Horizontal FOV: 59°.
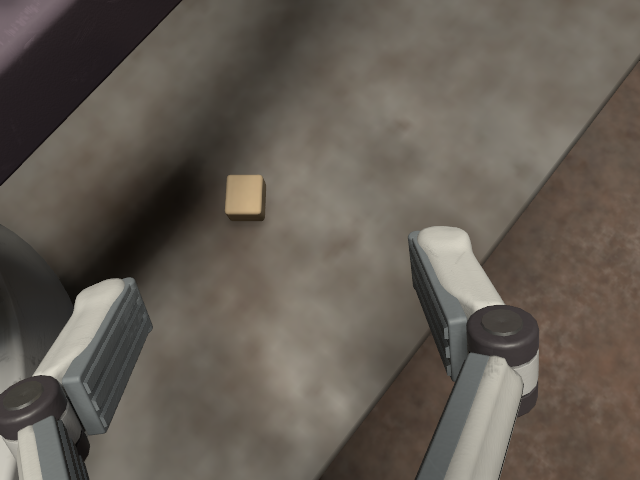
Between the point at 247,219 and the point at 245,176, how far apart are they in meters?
0.016

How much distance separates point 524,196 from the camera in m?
0.216

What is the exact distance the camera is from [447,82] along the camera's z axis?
0.230 meters

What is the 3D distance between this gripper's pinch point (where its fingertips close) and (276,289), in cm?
8.4

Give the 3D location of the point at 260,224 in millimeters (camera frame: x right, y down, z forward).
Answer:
(-23, -6, 219)

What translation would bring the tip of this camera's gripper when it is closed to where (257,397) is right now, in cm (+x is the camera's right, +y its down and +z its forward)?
(-1.2, 4.2, 7.4)

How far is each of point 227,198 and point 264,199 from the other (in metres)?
0.015

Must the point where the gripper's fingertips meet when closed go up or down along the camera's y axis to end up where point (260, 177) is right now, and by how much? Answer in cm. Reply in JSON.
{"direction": "up", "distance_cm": 3.8}

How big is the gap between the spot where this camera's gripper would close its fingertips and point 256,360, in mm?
84

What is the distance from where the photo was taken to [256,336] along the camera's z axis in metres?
0.208

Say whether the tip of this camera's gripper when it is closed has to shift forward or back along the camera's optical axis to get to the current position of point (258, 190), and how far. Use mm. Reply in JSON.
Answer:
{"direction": "forward", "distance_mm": 82}

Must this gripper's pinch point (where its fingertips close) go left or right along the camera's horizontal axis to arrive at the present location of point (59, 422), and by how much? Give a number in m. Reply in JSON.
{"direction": "left", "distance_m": 0.034}

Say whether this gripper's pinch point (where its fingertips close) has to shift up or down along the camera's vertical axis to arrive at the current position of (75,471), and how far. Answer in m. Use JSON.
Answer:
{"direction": "down", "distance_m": 0.022}

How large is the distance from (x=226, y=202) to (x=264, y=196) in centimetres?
1.5

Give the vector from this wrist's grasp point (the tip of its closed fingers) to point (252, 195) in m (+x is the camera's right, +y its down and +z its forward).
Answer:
(-0.015, -0.031, 0.082)

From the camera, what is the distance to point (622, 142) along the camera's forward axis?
1.060 meters

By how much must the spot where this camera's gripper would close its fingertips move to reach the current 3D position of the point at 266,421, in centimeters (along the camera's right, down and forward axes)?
(-0.9, 5.0, 7.2)

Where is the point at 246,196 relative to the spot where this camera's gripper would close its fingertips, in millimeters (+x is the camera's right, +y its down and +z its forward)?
(-17, -31, 82)

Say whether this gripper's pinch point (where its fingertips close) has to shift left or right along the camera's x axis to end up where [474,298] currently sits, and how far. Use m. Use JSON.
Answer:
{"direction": "right", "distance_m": 0.039}

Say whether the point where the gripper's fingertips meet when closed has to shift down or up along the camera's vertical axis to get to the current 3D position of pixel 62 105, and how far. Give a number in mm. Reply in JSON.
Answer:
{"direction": "up", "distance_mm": 42}
